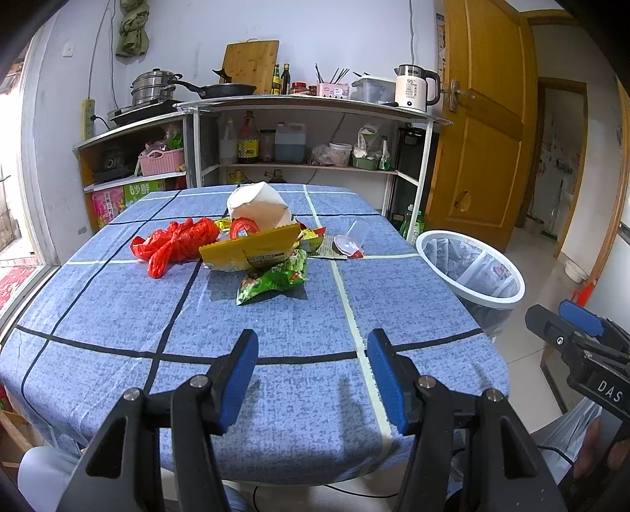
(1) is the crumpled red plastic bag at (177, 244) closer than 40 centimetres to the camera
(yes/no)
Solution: yes
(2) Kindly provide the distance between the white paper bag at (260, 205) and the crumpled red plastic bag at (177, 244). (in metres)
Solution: 0.111
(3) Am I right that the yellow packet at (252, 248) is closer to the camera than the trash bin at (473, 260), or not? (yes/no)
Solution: yes
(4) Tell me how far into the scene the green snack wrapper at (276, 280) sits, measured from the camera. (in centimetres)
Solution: 22.7
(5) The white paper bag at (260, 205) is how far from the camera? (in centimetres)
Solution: 25.6
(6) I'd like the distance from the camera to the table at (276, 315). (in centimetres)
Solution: 21.9
